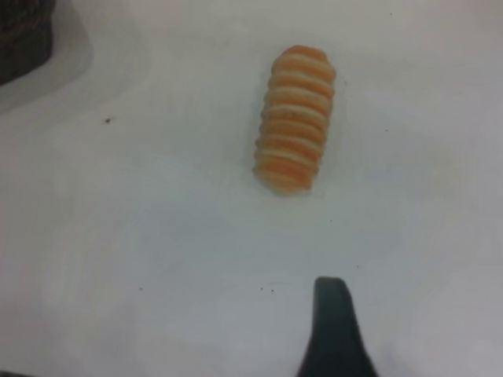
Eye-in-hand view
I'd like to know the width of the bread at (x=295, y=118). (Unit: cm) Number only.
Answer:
6.2
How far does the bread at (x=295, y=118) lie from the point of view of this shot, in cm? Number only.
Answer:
43.0
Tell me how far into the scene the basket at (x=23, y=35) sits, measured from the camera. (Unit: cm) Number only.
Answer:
44.8
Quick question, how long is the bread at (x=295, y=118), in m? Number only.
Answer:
0.144
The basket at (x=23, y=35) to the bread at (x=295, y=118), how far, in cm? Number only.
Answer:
26.3
